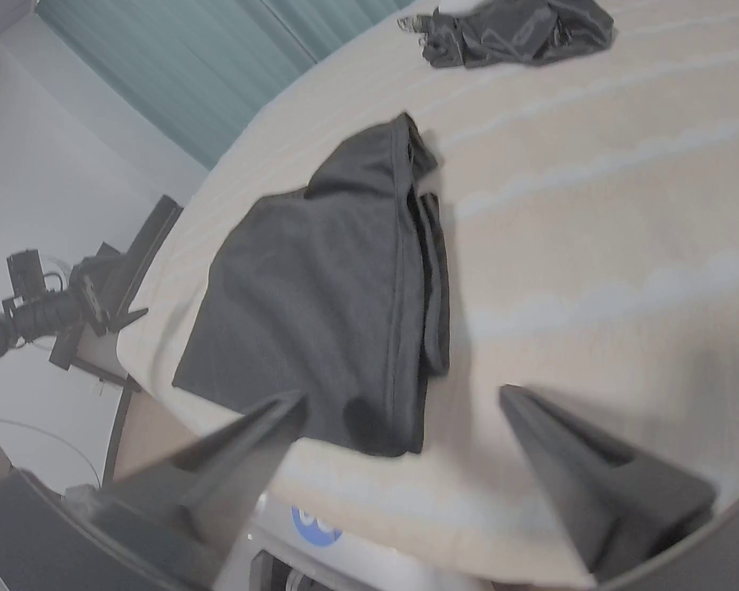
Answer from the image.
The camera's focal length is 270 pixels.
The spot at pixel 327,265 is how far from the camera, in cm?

18.2 cm

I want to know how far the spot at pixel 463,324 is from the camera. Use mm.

126 mm

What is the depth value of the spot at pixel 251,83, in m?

1.489 m

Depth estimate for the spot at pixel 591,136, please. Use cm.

11.4 cm

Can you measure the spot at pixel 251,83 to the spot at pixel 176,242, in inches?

58.0 in

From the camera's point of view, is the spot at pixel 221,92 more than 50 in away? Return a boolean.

true

